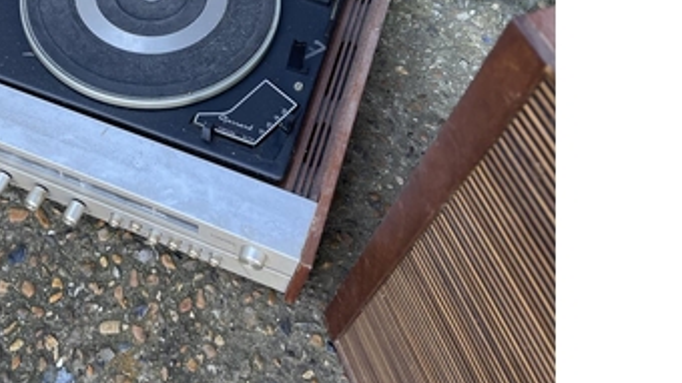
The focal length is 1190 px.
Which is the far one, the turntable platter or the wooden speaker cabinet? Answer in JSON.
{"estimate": "turntable platter"}

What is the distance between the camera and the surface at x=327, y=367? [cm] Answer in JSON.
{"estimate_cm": 113.5}

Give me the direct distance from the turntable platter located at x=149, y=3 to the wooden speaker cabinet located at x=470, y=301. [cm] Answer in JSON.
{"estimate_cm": 42.5}

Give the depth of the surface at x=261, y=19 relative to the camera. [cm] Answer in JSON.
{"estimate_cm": 112.6}

